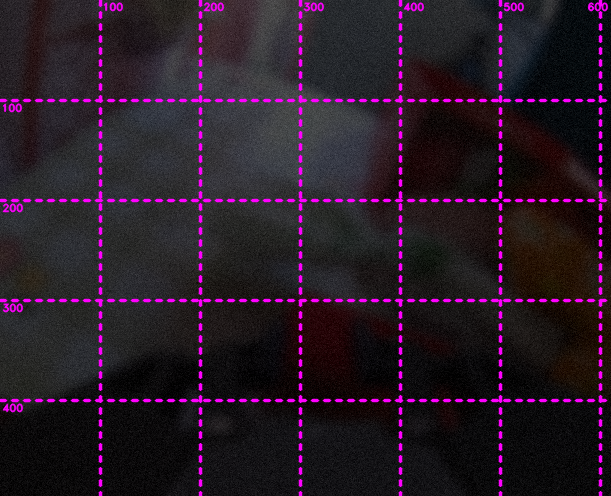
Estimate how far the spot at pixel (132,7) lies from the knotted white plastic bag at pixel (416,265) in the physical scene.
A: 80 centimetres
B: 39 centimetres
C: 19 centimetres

B

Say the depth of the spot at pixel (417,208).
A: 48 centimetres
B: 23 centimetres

B

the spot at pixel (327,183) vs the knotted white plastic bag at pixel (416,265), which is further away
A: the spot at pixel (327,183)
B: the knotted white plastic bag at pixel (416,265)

A

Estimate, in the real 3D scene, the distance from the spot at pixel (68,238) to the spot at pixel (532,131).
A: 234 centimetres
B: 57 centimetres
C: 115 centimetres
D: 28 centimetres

B

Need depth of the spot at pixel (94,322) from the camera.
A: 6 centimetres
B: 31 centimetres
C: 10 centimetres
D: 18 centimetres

D

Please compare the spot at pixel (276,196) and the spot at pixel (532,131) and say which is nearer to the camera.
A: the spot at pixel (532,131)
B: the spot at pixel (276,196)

B

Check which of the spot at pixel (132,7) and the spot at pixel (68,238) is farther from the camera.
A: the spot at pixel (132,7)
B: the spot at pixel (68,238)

A

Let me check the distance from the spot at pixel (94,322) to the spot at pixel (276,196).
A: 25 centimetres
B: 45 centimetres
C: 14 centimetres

C

